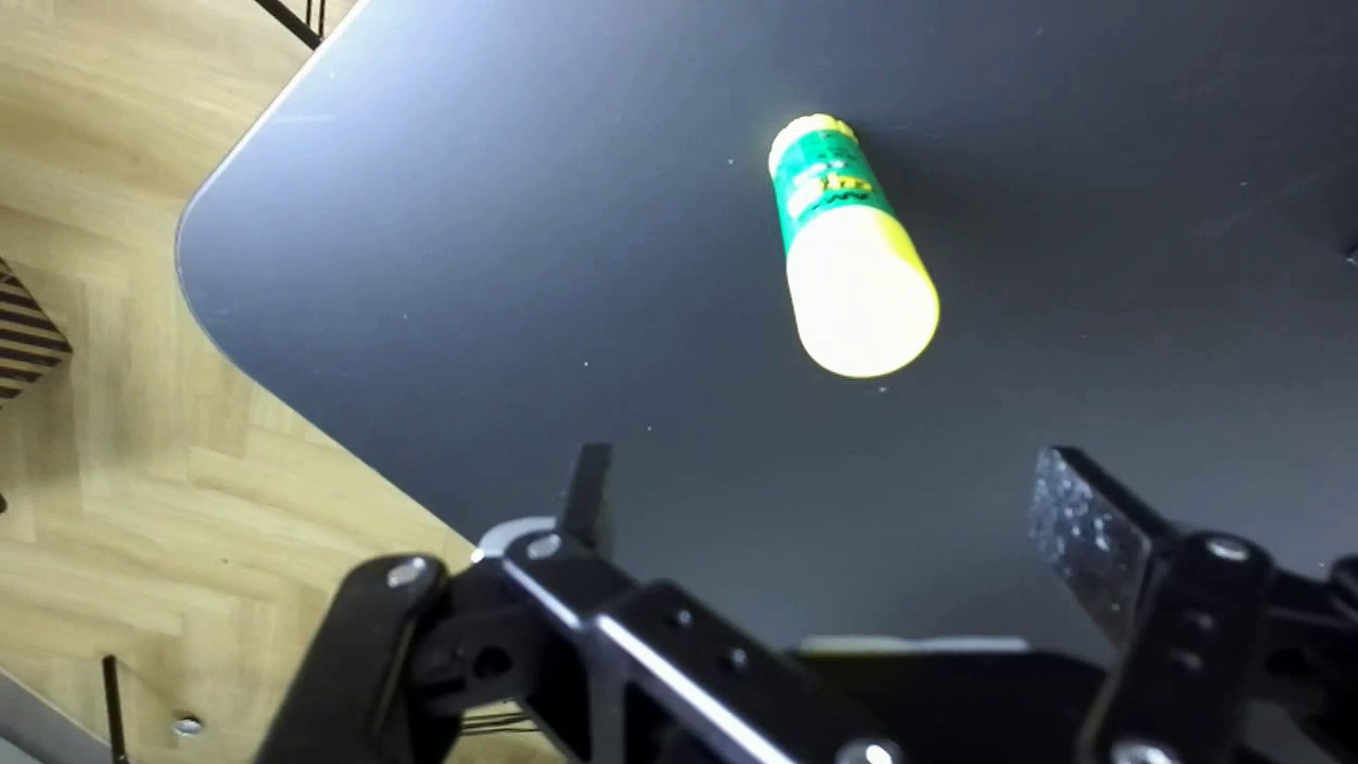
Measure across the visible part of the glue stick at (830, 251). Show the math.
Actual size: about 2.8 cm
Edges: (786, 273), (897, 220)
Size in the image = sqrt((897 - 786)^2 + (273 - 220)^2) = 123 px
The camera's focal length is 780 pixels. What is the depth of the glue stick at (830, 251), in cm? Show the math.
Depth = focal length * actual size / size in the image = 780 * 2.8 / 123 = 17.8 cm
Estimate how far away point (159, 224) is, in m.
1.164
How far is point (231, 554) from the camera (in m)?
1.555
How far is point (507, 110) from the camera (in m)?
0.260
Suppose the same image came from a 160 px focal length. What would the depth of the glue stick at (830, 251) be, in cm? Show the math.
Depth = focal length * actual size / size in the image = 160 * 2.8 / 123 = 3.6 cm
